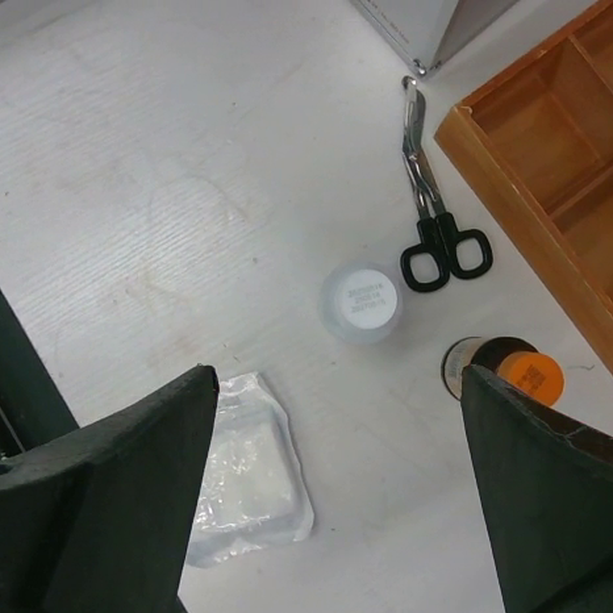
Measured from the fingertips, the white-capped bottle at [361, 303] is 9.5 cm away.
